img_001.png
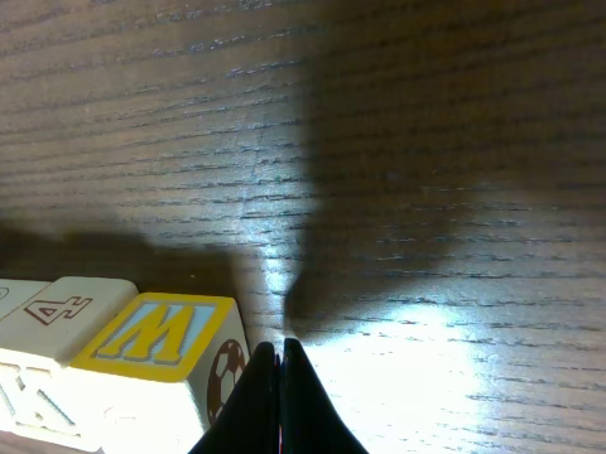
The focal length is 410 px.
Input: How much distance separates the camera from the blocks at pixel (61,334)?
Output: The depth is 3.6 inches.
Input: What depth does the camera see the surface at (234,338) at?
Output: The camera is 3.9 inches from the surface at (234,338).
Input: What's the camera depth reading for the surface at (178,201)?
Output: It's 3.8 inches away.
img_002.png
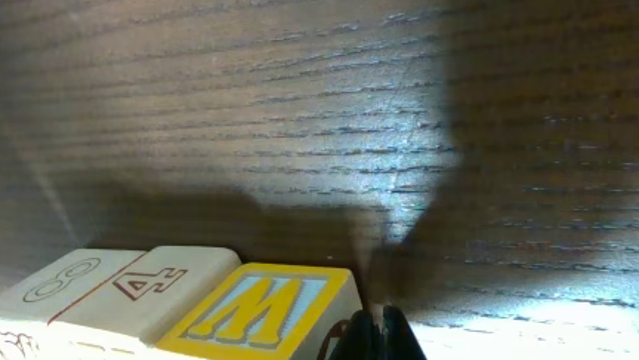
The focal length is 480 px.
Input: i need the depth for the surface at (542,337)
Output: Somewhere near 3.5 inches.
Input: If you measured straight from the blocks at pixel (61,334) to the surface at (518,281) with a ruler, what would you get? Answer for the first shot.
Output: Looks like 4.0 inches.
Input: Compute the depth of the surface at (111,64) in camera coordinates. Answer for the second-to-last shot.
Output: 3.4 inches.
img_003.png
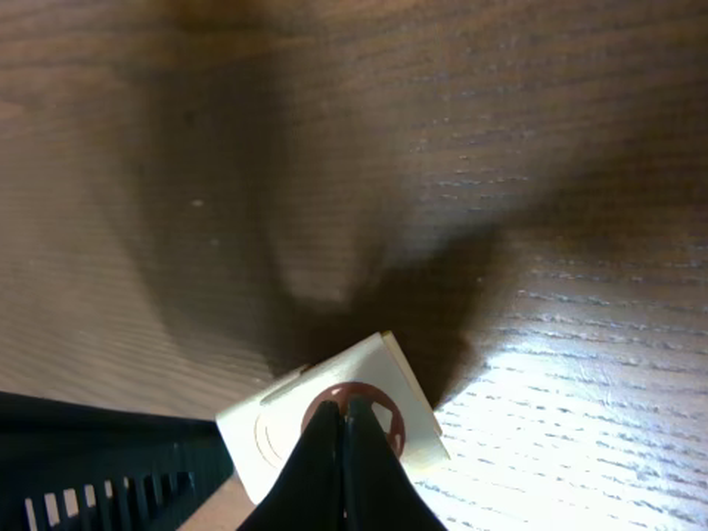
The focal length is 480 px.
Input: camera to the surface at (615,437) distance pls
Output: It's about 5.1 inches away.
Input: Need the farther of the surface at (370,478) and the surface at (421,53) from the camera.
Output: That's the surface at (421,53).
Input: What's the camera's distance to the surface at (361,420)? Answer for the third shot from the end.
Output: Approximately 4.4 inches.
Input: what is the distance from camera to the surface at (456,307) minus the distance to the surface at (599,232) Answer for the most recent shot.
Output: Around 0.8 inches deeper.
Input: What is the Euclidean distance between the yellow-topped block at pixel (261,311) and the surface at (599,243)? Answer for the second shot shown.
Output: About 2.5 inches.
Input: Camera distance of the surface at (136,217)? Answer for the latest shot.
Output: 8.5 inches, roughly.
